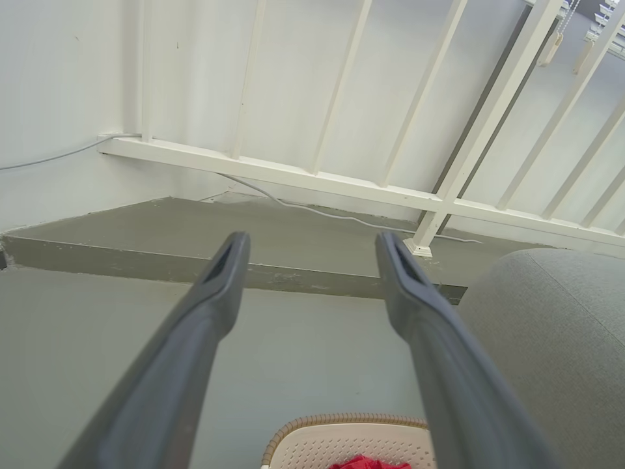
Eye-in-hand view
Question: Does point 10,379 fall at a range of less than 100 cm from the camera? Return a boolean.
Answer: true

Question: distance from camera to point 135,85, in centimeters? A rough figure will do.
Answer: approximately 62 cm

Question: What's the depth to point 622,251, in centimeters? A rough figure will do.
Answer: approximately 114 cm

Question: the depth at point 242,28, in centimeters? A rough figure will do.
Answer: approximately 75 cm

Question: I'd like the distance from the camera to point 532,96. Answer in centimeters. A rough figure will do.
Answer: approximately 93 cm

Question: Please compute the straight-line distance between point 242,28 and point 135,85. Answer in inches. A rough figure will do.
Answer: approximately 12 in

